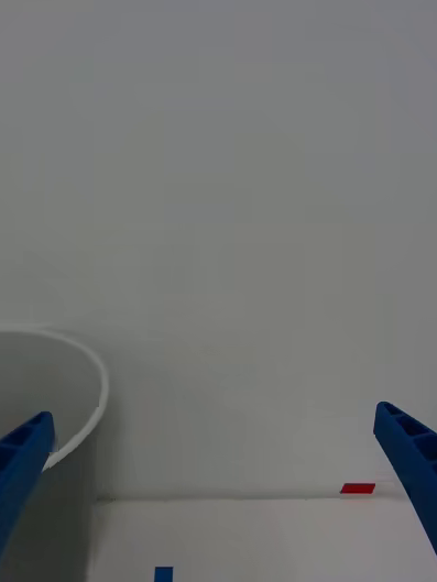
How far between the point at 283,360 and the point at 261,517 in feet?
0.688

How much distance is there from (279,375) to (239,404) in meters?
0.056

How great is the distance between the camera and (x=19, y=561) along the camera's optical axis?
11.86 inches

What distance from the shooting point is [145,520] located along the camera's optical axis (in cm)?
49.8

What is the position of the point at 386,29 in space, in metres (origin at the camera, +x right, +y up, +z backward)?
(0.131, 0.203, -0.336)

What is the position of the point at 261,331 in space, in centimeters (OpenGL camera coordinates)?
(4.4, -4.2, -44.2)

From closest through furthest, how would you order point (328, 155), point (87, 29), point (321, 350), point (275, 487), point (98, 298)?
point (87, 29) → point (328, 155) → point (98, 298) → point (321, 350) → point (275, 487)

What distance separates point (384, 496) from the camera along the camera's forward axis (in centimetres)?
56.2

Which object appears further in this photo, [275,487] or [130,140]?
[275,487]

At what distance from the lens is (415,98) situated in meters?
0.359

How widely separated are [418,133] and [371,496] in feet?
1.471

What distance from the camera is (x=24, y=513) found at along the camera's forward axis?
0.281 meters

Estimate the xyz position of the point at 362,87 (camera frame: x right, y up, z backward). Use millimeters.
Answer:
(117, 166, -352)

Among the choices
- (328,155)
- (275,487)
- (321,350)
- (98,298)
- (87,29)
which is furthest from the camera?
(275,487)

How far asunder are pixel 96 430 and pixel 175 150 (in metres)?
0.234

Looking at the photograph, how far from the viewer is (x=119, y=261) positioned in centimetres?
39.9

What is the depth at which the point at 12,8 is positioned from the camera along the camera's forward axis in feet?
1.024

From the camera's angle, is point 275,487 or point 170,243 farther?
point 275,487

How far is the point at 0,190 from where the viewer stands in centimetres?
36.3

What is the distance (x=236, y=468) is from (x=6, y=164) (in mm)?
412

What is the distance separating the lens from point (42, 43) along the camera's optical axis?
0.322m

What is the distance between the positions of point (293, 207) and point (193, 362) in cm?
18.7

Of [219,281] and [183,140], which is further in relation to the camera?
[219,281]
